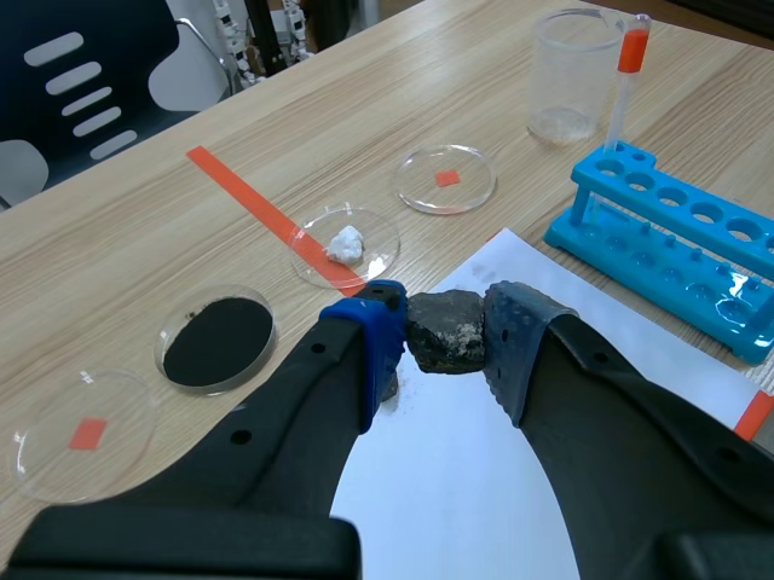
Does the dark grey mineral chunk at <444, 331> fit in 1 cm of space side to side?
No.
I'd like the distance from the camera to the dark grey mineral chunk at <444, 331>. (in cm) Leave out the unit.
14.3
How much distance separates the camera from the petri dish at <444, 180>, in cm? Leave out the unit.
42.9
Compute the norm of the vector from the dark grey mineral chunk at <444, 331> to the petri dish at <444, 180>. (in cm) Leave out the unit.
31.1
